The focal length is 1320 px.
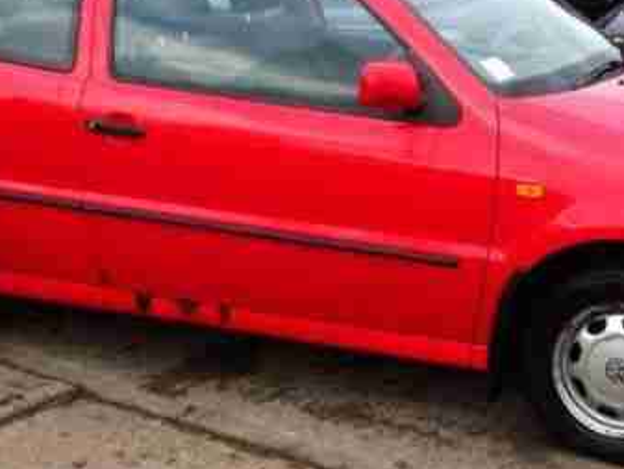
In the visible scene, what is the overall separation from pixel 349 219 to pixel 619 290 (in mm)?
839

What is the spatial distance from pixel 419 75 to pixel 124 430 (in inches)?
57.9

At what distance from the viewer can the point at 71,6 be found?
14.9 feet

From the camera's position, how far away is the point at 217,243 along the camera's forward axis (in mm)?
4262

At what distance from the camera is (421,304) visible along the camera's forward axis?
4.00 meters

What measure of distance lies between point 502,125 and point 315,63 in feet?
2.14

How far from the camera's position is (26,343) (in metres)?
5.12

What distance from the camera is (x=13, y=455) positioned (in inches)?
162

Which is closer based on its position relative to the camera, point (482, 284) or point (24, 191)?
point (482, 284)

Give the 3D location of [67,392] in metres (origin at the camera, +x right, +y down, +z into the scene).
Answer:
(-0.84, 0.54, 4.61)

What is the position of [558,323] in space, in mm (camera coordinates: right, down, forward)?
(720, 260, 3849)

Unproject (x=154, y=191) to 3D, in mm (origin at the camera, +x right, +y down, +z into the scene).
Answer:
(-510, -139, 4335)

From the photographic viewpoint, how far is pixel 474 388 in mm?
4610

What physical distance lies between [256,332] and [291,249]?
0.37 meters

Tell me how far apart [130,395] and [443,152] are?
4.78 feet

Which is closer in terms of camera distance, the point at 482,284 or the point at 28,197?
the point at 482,284

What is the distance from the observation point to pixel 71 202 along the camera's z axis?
178 inches

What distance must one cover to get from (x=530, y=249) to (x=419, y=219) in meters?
0.35

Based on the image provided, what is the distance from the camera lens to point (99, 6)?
447cm

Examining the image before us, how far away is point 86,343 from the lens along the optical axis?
510cm
